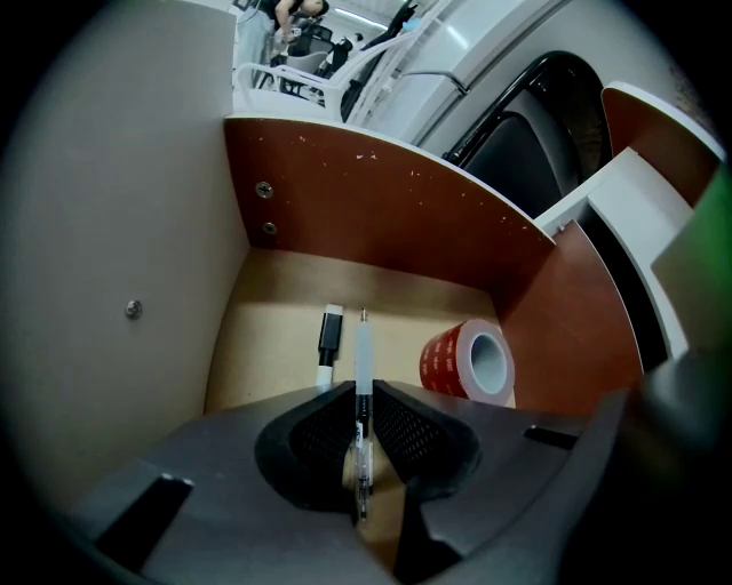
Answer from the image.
Prompt: Tell me the distance from the camera to the drawer at column 276, row 330.
Response: The drawer at column 276, row 330 has a depth from the camera of 12.5 cm.

Prompt: What's the depth of the spot at pixel column 311, row 278 in this frame?
Response: The spot at pixel column 311, row 278 lies at roughly 15.1 cm from the camera.

Prompt: Report the depth value at the small black-and-white stick at column 331, row 338.
Response: The small black-and-white stick at column 331, row 338 appears at a camera distance of 12.8 cm.

Prompt: Which object has the greater depth, the spot at pixel column 244, row 162 or the spot at pixel column 294, row 286?
Response: Of the spot at pixel column 244, row 162 and the spot at pixel column 294, row 286, the camera is farther from the spot at pixel column 294, row 286.

Prompt: What depth would a depth sensor at the camera report for the spot at pixel column 383, row 177?
Response: The depth at the spot at pixel column 383, row 177 is 9.3 cm.

Prompt: What distance is the spot at pixel column 232, row 370 from the camera at?
Response: In this image, the depth of the spot at pixel column 232, row 370 is roughly 10.4 cm.

Prompt: What is the distance between the camera and the spot at pixel column 378, row 170?
Response: Seen from the camera, the spot at pixel column 378, row 170 lies at a depth of 8.9 cm.

